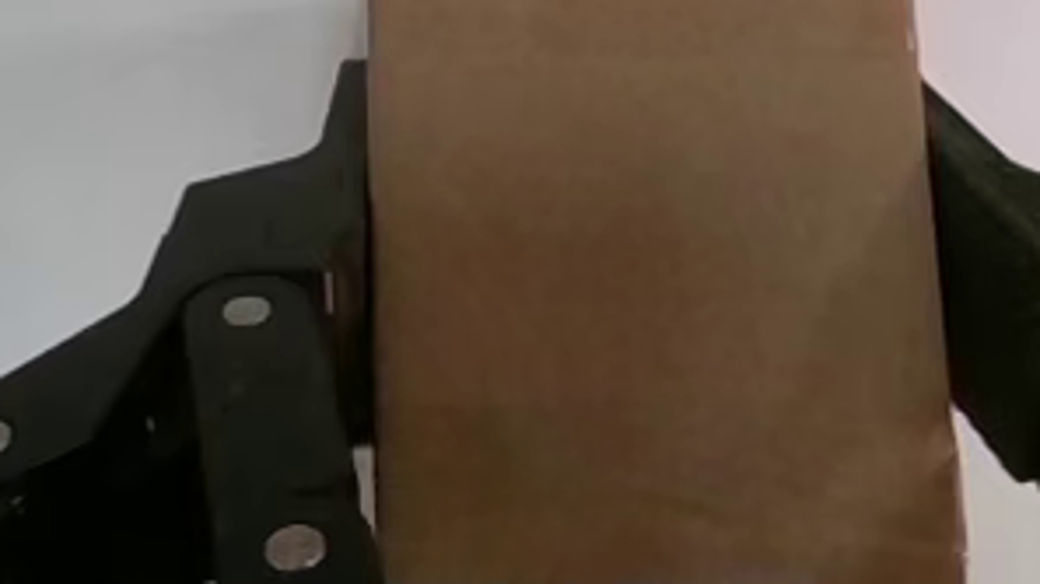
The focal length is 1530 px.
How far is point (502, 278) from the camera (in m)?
0.133
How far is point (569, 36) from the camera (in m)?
0.139
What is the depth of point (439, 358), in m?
0.131
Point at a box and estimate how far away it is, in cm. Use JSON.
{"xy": [667, 487], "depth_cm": 13.1}
